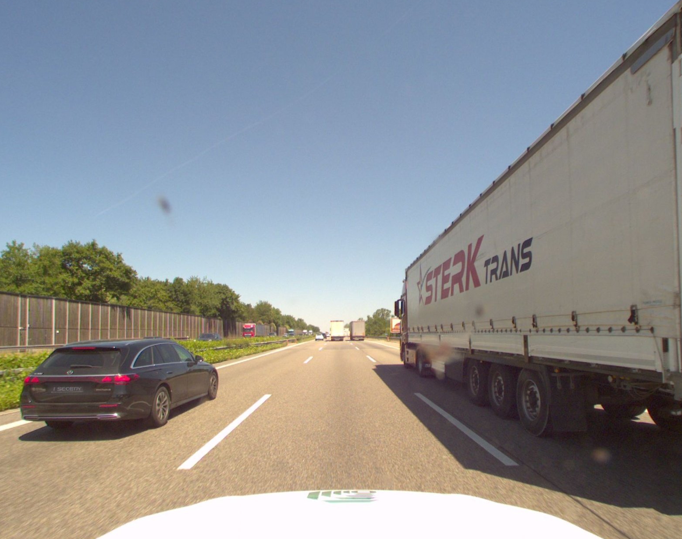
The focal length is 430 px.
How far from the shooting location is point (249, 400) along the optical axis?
9.54m

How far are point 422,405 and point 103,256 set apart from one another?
53.2m

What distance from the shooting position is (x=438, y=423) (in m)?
6.84

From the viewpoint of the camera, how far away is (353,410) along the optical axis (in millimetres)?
8087

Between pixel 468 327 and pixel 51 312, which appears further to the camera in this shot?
pixel 51 312

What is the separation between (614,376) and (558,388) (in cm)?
91

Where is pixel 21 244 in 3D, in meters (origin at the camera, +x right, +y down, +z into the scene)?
(-32.22, -2.27, 43.23)

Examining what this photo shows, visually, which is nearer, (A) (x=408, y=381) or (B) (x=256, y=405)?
(B) (x=256, y=405)

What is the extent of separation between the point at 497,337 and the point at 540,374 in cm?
129

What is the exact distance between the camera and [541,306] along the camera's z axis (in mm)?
5631

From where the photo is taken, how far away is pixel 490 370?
307 inches

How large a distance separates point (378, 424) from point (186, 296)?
76.6 m

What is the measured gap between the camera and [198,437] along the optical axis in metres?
5.96

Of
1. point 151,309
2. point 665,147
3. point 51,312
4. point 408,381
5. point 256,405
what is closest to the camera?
point 665,147

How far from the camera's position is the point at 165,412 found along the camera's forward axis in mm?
7115

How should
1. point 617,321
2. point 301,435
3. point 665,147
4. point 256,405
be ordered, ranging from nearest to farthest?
1. point 665,147
2. point 617,321
3. point 301,435
4. point 256,405

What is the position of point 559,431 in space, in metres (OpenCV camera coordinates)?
(2.77, 2.04, 5.20)

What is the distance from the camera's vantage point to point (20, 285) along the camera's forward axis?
4157 cm

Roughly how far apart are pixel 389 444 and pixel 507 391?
9.00 feet

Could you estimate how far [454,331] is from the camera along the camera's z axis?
32.4ft

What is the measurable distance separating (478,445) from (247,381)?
31.3 feet

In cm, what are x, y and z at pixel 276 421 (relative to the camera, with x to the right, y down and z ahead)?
(-112, 263, 709)

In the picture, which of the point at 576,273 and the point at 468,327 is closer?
the point at 576,273
